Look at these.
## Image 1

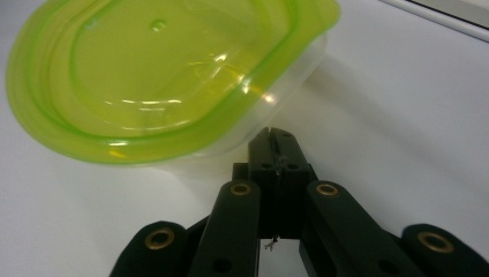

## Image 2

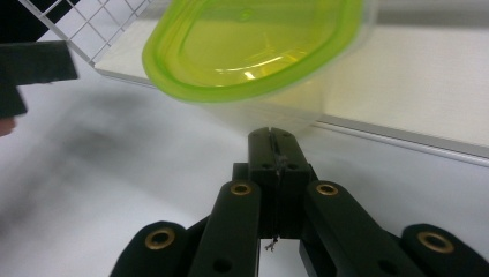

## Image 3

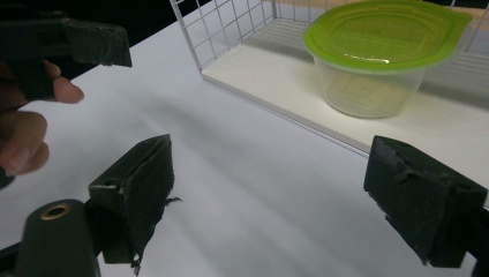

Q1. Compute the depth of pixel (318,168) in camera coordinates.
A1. approximately 20.7 centimetres

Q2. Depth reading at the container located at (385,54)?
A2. approximately 17.0 centimetres

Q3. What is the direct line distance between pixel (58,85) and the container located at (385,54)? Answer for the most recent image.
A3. approximately 22.1 centimetres

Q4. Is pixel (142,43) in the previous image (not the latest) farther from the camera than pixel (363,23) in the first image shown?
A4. yes

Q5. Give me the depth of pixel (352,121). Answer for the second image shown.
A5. approximately 14.1 centimetres

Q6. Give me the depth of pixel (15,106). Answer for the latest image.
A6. approximately 16.1 centimetres

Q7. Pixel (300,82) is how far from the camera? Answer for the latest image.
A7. approximately 26.5 centimetres

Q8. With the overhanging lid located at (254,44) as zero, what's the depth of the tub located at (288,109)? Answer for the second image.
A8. approximately -2.9 centimetres

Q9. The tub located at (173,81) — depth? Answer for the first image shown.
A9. approximately 14.2 centimetres

